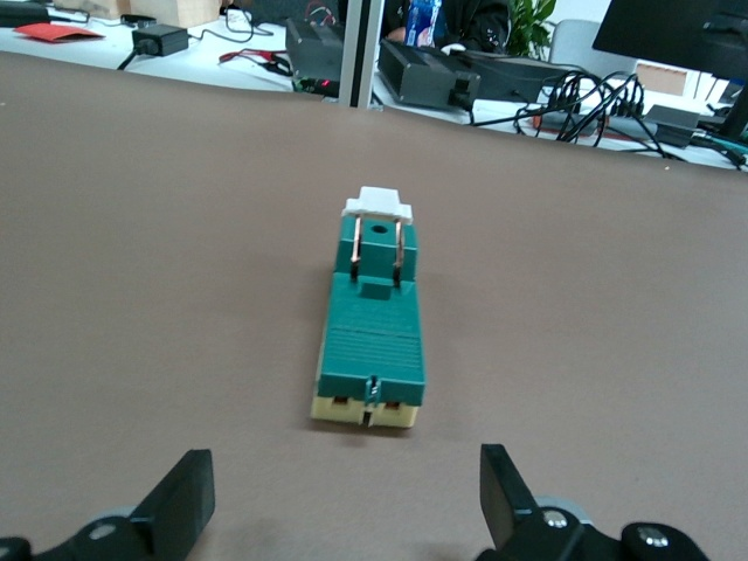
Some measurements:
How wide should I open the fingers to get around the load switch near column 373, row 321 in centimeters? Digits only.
4.2
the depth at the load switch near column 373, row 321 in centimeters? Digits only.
20.0
